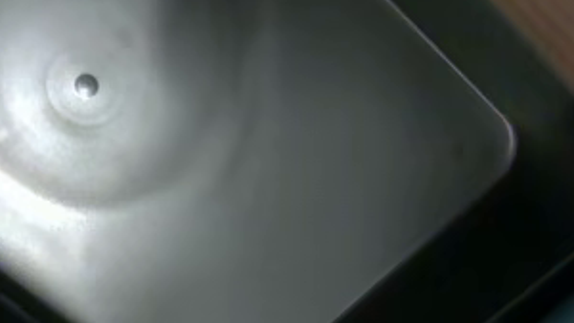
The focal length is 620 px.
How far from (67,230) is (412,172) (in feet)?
0.402

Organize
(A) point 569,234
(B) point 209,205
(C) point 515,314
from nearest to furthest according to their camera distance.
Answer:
(A) point 569,234
(B) point 209,205
(C) point 515,314

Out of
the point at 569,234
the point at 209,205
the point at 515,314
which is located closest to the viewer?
the point at 569,234

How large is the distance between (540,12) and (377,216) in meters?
0.081

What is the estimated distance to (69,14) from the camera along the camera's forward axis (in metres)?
0.196

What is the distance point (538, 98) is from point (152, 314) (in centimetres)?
14.6

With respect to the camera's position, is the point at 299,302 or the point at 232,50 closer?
the point at 232,50

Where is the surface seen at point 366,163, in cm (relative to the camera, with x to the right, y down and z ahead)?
(2.6, 0.1, 22.2)

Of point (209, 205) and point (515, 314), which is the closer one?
point (209, 205)

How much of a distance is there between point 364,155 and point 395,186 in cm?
1.6

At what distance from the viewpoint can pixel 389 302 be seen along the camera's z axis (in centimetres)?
23.0

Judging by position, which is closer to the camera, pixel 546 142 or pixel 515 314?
pixel 546 142

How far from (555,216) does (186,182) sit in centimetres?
11.5

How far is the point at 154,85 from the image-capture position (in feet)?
0.674

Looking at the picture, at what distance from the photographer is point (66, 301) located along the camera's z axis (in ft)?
0.731

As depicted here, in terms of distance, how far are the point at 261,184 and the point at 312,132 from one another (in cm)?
2.5

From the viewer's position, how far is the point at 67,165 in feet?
0.685

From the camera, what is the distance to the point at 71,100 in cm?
20.3

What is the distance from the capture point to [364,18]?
0.684ft

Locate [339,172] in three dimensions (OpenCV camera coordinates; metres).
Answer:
(0.017, 0.004, 0.222)

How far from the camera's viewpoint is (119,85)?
204 mm

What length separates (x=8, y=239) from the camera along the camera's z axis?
8.40 inches

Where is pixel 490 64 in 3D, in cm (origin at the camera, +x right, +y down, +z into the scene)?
(6.0, -2.9, 20.7)
